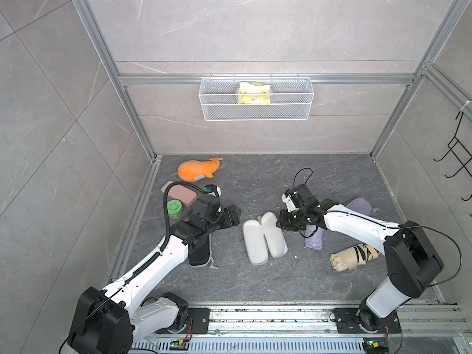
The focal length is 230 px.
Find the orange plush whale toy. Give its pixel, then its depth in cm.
(189, 171), 109.1 cm
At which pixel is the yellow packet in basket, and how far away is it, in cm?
(250, 92), 88.8 cm
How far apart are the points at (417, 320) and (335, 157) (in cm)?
73.4
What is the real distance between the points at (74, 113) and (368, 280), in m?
1.14
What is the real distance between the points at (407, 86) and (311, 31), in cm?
47.6
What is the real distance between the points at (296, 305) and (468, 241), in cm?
59.1
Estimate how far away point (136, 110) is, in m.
1.06
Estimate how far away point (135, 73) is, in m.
0.93
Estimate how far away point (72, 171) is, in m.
0.73
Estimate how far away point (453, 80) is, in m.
0.79
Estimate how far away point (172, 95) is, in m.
1.01
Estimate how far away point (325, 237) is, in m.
0.94
